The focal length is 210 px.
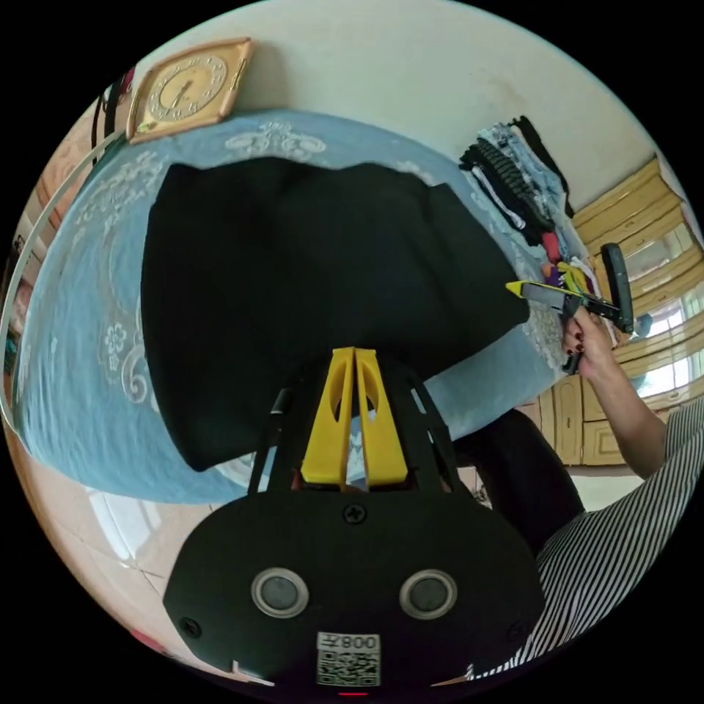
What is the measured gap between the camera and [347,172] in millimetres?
289
